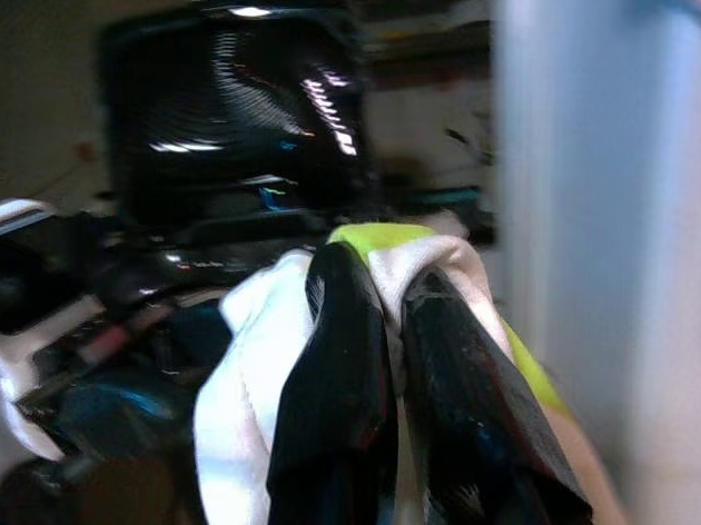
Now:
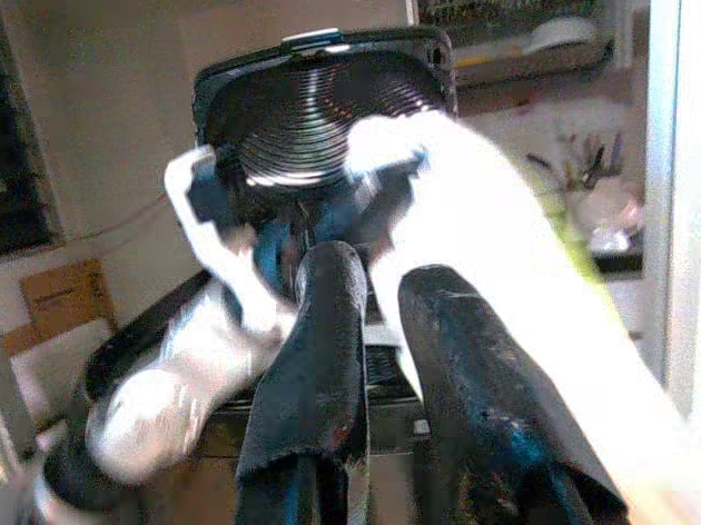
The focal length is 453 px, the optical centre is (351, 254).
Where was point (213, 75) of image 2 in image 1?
[118, 33]
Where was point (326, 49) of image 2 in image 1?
[235, 12]
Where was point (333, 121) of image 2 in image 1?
[244, 86]
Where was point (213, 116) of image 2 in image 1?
[118, 76]
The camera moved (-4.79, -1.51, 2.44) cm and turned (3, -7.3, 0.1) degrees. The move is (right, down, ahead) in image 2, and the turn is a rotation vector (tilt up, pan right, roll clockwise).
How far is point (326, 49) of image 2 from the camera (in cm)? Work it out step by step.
Same point in image 1: (235, 12)
Lens distortion: small
Corrected for the turn = (235, 12) rotated by (-3, 7.3, -0.1) degrees = (297, 47)
Parallax in x = 297 − 326 = -29 px
Pixels from centre = 297 − 351 = -54 px
Depth = (focal length × move right − pixels from centre × move ahead) / parallax = (453 × (-4.79) − (-54) × 2.44) / (-29) = (-2169.87 − (-131.76)) / (-29) = -2038.11 / (-29) = 70.3 cm
